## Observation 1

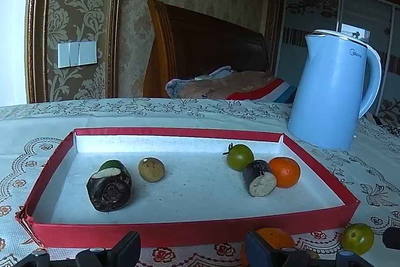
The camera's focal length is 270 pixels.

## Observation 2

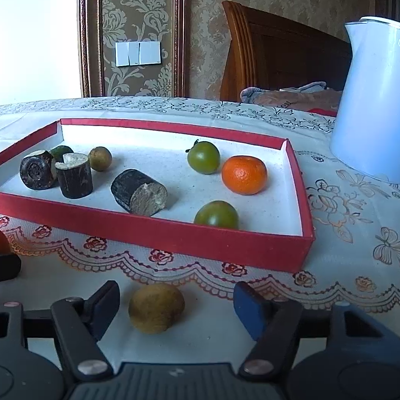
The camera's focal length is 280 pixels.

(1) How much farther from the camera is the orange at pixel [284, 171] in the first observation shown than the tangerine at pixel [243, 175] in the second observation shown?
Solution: 5.1 cm
